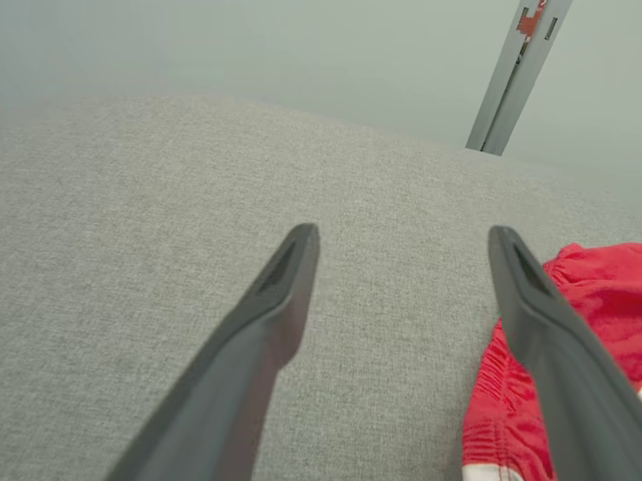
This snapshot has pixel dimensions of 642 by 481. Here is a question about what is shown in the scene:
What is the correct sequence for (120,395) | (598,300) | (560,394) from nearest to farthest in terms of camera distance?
(560,394)
(120,395)
(598,300)

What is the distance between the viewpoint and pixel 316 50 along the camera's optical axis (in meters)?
0.695

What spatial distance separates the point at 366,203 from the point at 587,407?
269mm

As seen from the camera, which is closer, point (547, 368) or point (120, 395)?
point (547, 368)

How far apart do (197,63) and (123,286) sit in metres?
0.611

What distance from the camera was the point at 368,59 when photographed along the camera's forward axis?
2.264ft

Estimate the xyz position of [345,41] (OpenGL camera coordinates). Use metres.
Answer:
(0.040, 0.330, -0.680)

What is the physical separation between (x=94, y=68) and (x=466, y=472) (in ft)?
2.820

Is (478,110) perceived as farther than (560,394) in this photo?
Yes

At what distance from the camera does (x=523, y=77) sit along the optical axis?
67.2 cm

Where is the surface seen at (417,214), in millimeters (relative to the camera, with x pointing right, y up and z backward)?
(75, 21, -319)

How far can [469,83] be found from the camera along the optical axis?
690 millimetres

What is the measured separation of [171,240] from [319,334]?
10.8 cm

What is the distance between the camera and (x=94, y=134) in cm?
35.6

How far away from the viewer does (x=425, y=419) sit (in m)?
0.199

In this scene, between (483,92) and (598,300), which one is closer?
(598,300)

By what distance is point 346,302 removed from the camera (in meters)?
0.244

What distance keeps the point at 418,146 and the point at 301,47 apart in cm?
36.9

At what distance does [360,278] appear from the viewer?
0.260m

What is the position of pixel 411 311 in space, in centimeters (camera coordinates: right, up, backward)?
(5.4, -4.1, -24.5)

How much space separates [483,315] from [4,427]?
23.3cm

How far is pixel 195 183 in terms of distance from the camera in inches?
12.34

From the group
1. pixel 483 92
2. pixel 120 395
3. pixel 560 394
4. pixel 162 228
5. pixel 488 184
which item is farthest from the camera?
pixel 483 92
